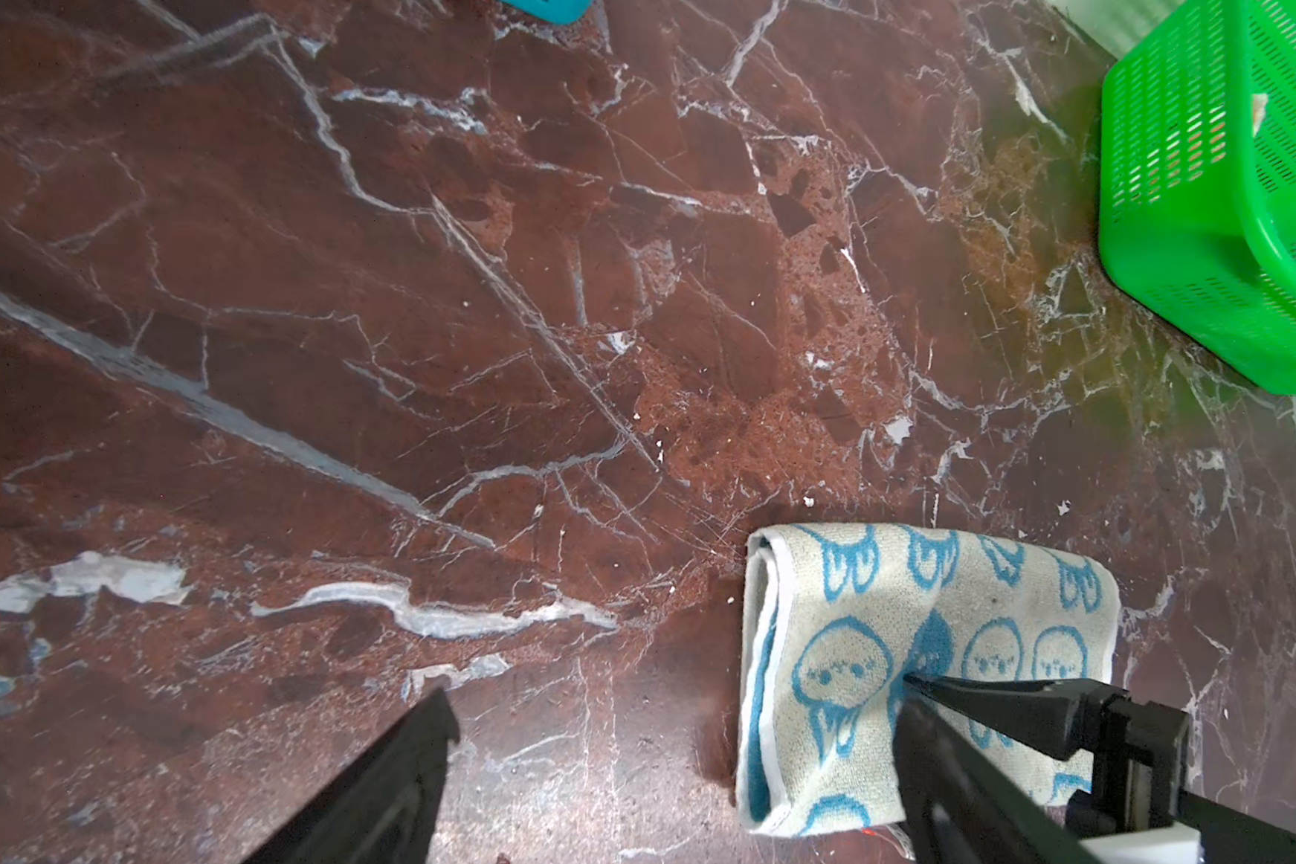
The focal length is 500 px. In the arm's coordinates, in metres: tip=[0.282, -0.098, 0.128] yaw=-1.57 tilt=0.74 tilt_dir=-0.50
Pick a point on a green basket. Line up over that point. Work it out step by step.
Green basket: pixel (1244, 221)
Going straight down, the gripper lands at: (543, 629)
Gap right in the picture ≈ 0.390 m
Gap up in the picture ≈ 0.208 m
Picture right, in the arm's axes = (cos(yaw), sin(yaw)) = (cos(-1.57), sin(-1.57)) = (0.001, -1.000)
Picture up, in the arm's axes = (-sin(yaw), cos(yaw)) = (1.000, 0.001)
Move = gap right × picture right + gap up × picture up = 0.390 × (0.001, -1.000) + 0.208 × (1.000, 0.001) = (0.208, -0.390) m
Goal = tip + move = (0.282, -0.098) + (0.208, -0.390) = (0.490, -0.488) m
Length of the move = √(0.208² + (-0.390)²) = 0.442 m
Lined up already (within 0.02 m)? 0.442 ≥ 0.02, so no
